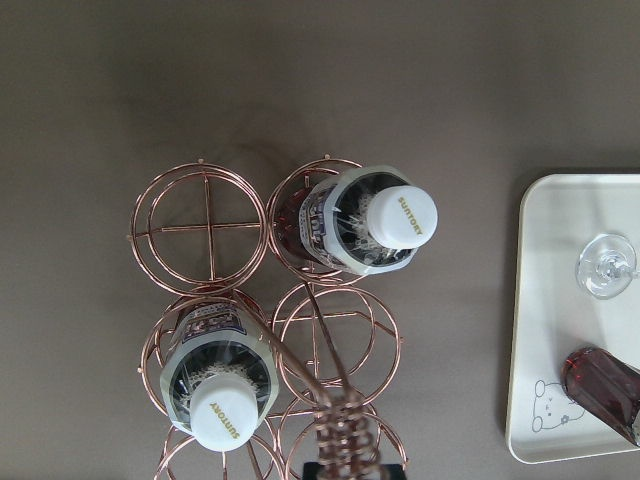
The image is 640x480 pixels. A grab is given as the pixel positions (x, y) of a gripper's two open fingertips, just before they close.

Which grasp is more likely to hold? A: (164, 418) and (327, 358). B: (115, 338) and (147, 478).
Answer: A

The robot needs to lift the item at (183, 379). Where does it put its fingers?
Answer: [[149, 384], [289, 408]]

